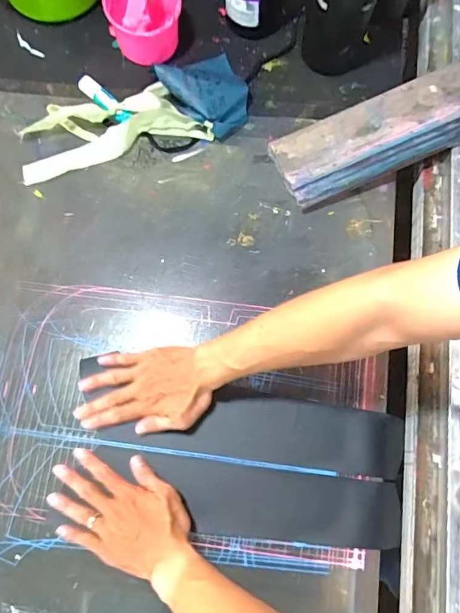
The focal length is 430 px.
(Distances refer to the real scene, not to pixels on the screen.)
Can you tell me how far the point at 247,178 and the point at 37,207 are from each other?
0.325m

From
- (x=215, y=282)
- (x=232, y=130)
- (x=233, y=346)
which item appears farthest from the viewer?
(x=232, y=130)

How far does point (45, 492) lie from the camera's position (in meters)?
0.549

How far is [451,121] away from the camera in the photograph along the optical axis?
25.77 inches

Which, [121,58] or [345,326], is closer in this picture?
[345,326]

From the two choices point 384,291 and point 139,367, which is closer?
point 384,291

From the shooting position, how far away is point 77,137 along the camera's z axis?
704mm

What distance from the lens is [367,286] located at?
40.5 cm

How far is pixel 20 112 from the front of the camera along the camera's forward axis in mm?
724

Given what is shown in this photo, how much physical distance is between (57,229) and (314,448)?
493 mm

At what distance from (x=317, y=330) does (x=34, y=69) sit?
68.5 centimetres

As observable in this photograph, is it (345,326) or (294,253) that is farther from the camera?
(294,253)

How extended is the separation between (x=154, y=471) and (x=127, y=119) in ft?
1.704

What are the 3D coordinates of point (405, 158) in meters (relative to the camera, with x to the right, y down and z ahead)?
(0.257, -0.215, 0.655)

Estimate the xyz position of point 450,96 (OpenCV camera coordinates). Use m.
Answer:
(0.325, -0.308, 0.666)

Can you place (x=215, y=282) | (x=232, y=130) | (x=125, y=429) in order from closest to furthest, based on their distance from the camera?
1. (x=125, y=429)
2. (x=215, y=282)
3. (x=232, y=130)

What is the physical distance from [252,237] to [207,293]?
0.360ft

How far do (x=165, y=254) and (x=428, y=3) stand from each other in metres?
0.625

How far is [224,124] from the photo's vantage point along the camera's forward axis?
695mm

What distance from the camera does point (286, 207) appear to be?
2.199 ft

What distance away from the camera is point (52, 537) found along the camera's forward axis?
533mm

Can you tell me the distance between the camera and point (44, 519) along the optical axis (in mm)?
539

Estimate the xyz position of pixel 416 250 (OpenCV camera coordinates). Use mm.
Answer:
(283, -82, 665)
